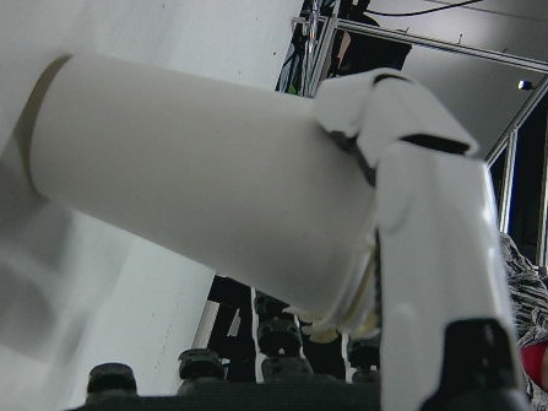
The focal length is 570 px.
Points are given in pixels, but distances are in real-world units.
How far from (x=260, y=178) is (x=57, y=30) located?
0.288ft

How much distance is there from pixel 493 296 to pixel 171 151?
4.05 inches

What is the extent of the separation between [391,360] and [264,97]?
10.1cm

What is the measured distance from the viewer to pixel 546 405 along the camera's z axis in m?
1.294

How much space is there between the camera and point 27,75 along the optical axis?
0.558ft

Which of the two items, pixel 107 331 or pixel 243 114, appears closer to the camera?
pixel 243 114

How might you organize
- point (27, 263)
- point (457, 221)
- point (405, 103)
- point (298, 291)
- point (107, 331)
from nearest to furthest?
point (457, 221), point (405, 103), point (298, 291), point (27, 263), point (107, 331)

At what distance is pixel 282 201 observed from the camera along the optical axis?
149mm

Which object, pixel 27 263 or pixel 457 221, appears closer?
pixel 457 221

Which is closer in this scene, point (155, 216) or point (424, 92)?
point (424, 92)

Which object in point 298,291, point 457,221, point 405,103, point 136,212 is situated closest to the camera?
point 457,221

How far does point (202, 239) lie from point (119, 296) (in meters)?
0.163

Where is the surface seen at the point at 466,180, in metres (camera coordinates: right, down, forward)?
(0.030, -0.004, 0.092)

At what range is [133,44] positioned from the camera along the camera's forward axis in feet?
0.804

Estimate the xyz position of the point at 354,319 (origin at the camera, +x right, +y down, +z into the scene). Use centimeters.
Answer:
(2.0, 2.9, 14.4)

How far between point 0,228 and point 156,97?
0.065 meters

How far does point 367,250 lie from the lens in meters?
0.138

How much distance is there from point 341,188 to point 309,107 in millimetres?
28

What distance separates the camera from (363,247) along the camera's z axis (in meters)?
0.138

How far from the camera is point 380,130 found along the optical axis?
108 millimetres

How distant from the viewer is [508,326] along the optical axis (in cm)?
8.0

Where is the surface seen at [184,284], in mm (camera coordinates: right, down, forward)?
(-74, 65, 466)

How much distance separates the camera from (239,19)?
1.422 feet
